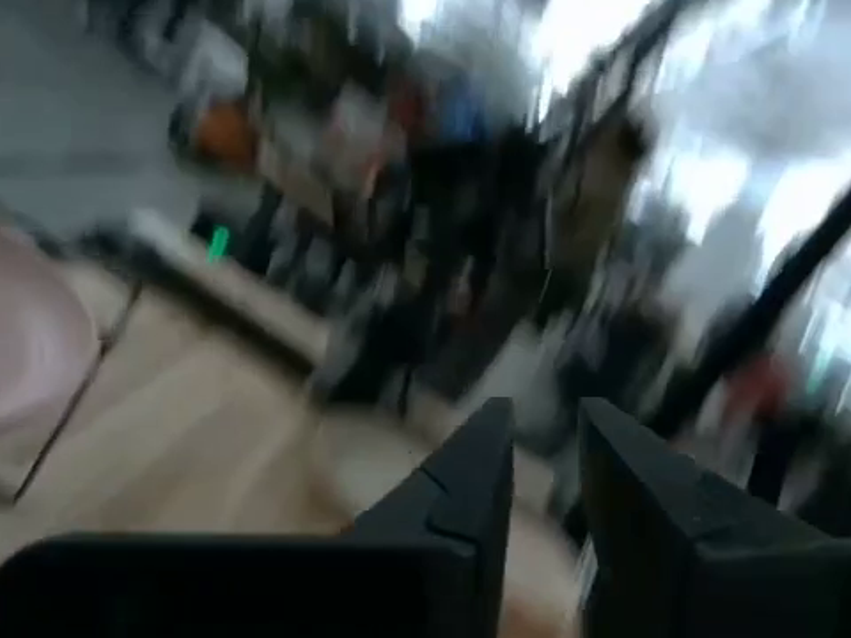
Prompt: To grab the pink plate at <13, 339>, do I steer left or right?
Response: left

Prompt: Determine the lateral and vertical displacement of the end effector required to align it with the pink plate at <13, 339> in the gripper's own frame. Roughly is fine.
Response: 26 cm left, then 5 cm down

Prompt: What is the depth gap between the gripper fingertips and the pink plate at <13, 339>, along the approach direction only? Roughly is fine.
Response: 17 cm

